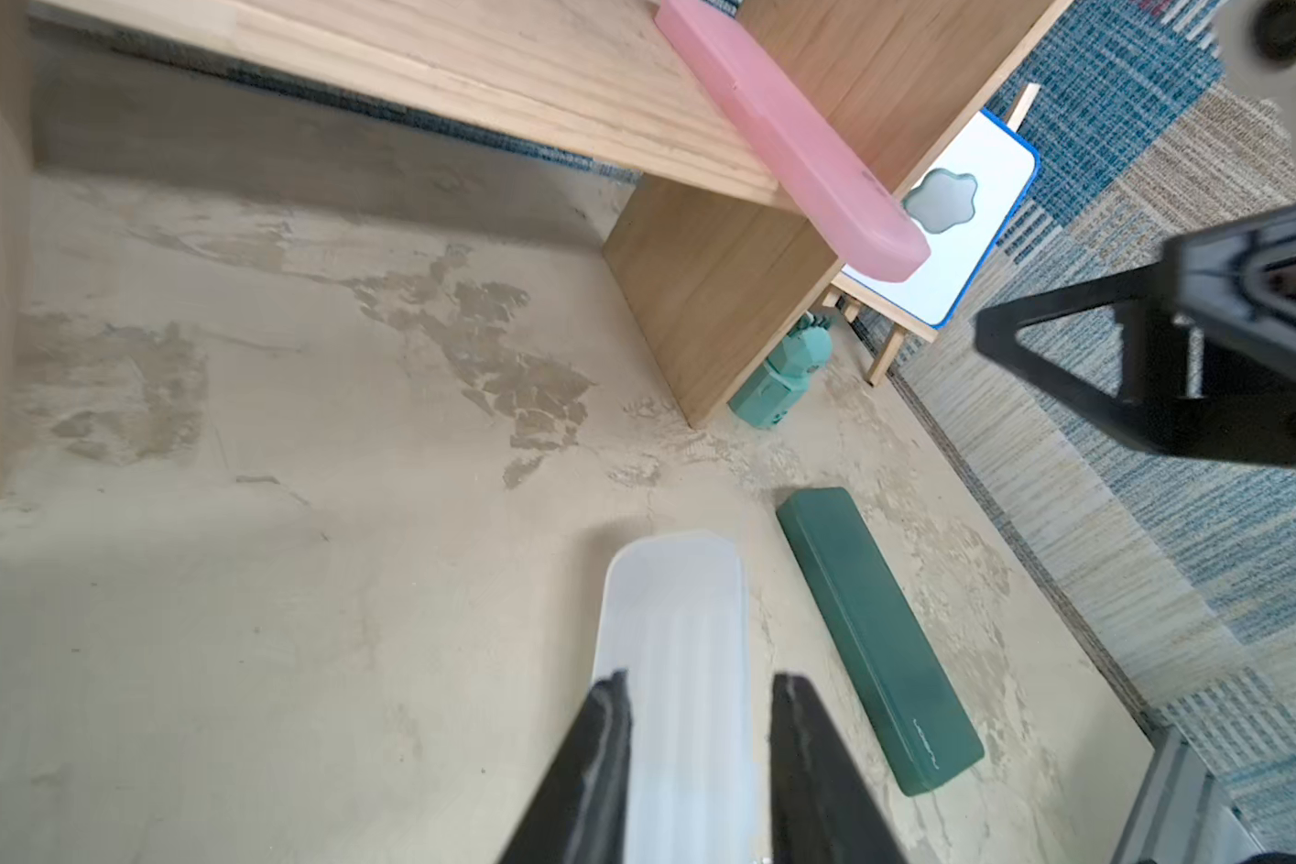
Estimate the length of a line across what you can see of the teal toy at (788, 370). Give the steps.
True size ≈ 10.3 cm
Edge pixels: (746, 420), (826, 327)
Apparent size = √((826 - 746)² + (420 - 327)²) = 123 px
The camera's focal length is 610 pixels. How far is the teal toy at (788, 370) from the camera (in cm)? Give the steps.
Distance from the camera = focal length × true size / apparent size = 610 × 10.3 / 123 = 51.1 cm
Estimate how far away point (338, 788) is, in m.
0.24
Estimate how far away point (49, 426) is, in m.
0.26
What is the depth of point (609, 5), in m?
0.33
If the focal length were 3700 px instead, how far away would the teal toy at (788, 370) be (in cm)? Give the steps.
Distance from the camera = focal length × true size / apparent size = 3700 × 10.3 / 123 = 309.8 cm
